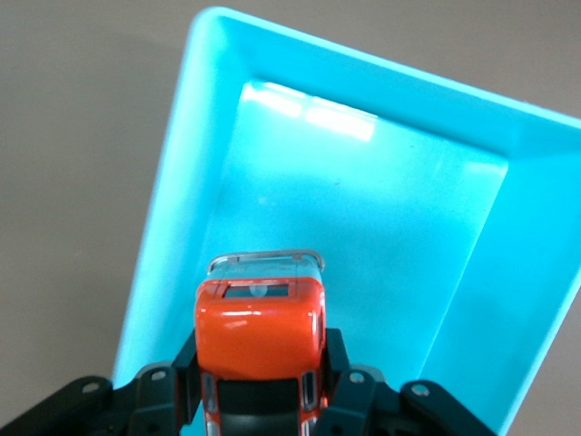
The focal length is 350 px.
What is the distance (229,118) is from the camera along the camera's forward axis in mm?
267

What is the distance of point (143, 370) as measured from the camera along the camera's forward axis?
122 mm

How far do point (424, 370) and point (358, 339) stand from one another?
0.210ft

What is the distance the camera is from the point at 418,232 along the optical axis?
0.292m

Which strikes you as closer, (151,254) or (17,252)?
(151,254)

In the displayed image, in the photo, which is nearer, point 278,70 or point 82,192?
point 278,70

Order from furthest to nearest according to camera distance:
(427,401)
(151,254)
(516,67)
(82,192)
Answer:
(82,192) → (516,67) → (151,254) → (427,401)

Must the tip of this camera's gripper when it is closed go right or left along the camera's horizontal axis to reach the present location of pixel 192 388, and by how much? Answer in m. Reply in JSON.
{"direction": "left", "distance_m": 0.025}

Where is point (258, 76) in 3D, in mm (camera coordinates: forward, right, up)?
(272, -27, 111)

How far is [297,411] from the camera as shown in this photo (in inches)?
4.87

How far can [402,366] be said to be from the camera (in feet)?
1.028

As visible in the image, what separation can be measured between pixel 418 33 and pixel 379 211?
140 millimetres

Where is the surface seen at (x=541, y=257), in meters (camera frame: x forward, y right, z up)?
(0.218, 0.156, -0.024)

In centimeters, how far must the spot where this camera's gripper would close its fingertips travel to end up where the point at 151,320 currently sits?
11.7

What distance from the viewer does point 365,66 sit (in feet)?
0.612

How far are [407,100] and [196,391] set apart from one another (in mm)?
198

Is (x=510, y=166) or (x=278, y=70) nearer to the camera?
(x=278, y=70)

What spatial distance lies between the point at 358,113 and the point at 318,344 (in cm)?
20.3

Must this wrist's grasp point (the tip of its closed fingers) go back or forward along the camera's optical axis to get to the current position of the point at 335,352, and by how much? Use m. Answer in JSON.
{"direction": "back", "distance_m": 0.031}

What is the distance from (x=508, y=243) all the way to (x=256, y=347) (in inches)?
8.43

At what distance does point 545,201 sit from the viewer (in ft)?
0.754

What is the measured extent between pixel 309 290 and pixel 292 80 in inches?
7.13

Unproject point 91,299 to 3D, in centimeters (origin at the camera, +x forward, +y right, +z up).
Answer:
(31.6, -18.3, -7.2)

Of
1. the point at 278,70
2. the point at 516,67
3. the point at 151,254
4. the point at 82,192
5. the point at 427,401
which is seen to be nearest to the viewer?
the point at 427,401

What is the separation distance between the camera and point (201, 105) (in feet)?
0.685

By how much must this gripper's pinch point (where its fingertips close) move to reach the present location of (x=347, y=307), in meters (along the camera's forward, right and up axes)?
(0.143, 0.058, -0.017)

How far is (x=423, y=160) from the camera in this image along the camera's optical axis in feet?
0.922
